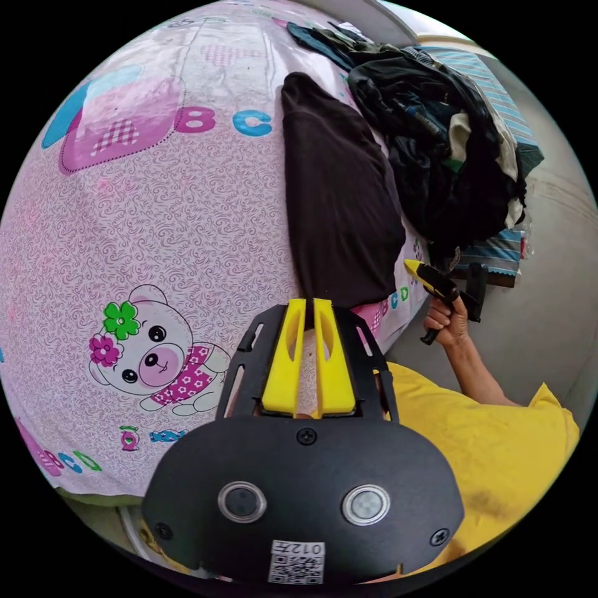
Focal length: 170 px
Which one is farther, camera-wise: the surface at 189,391 or the surface at 157,204? Tell me briefly. My answer is the surface at 189,391.
Which one is farther, camera-wise: the surface at 192,333 or the surface at 327,291? Tell me briefly. My answer is the surface at 327,291.
Which one is farther, camera-wise: the surface at 235,240 or the surface at 343,374? Tell me briefly. My answer is the surface at 235,240.
The surface at 343,374 and the surface at 157,333: distance? Tell me briefly. Estimated: 16.1cm.
